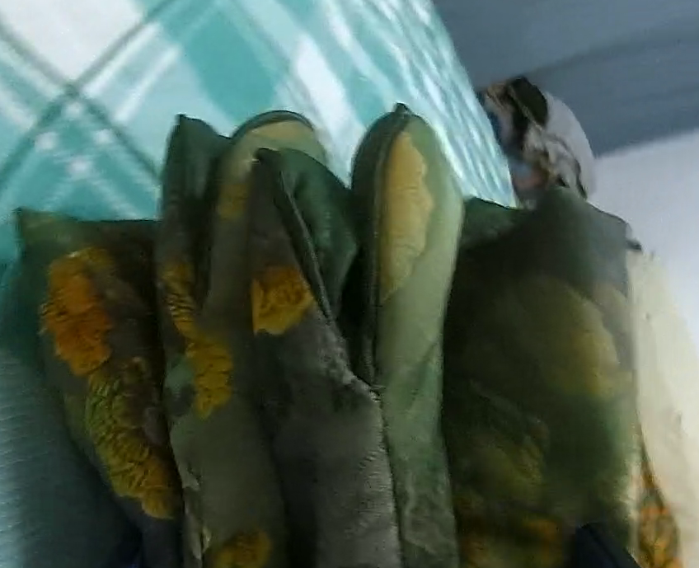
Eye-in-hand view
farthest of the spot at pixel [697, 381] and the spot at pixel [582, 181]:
spot at pixel [582, 181]
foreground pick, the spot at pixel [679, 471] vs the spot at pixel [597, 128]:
spot at pixel [679, 471]
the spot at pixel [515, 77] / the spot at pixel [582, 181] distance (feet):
2.0
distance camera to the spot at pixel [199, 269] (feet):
0.3
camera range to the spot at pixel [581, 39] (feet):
6.4
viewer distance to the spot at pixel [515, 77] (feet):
7.0
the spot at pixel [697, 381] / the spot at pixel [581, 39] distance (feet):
5.1
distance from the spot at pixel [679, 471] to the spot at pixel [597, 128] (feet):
6.1
